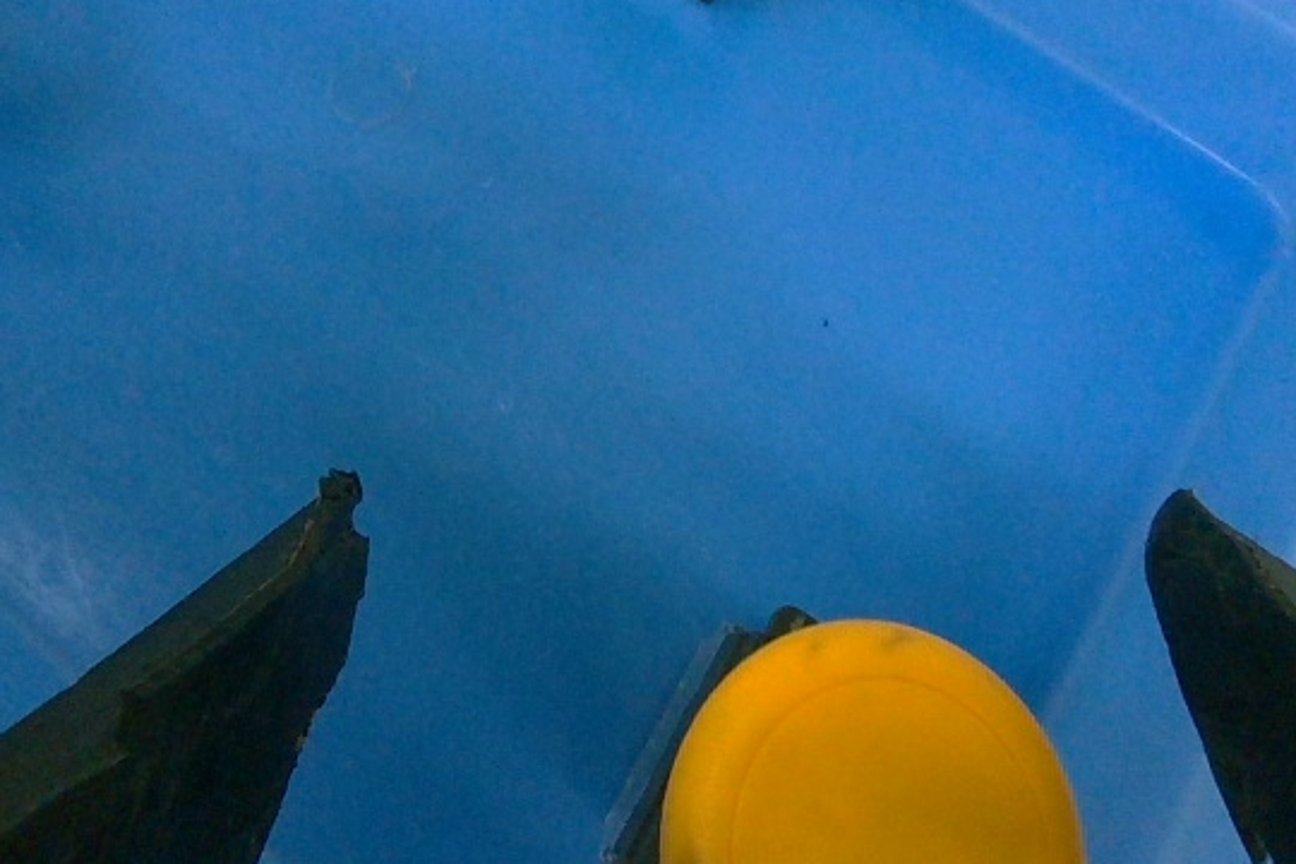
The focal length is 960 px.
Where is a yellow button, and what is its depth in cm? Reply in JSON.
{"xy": [870, 754], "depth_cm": 8.0}
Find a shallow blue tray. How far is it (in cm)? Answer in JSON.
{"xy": [488, 195], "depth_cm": 18.7}
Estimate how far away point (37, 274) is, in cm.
17.1
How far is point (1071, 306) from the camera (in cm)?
19.3
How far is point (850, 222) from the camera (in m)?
0.195
